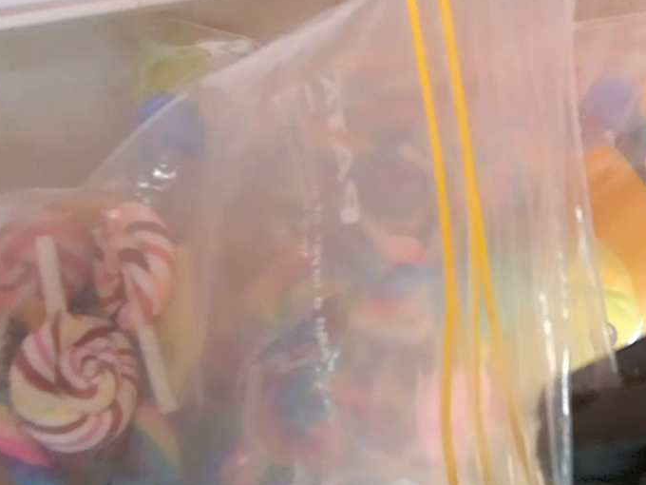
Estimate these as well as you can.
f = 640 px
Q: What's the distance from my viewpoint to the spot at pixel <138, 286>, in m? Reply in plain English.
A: The camera is separated from the spot at pixel <138, 286> by 0.160 meters.
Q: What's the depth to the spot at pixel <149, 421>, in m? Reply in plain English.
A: The camera's distance to the spot at pixel <149, 421> comes out to 0.156 meters.
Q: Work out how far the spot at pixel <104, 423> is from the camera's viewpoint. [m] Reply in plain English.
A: From the viewpoint of this photo, the spot at pixel <104, 423> is 0.155 meters away.
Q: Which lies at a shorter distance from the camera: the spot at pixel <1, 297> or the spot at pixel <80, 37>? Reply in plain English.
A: Comparing the spot at pixel <1, 297> with the spot at pixel <80, 37>, the nearer to the camera is the spot at pixel <1, 297>.
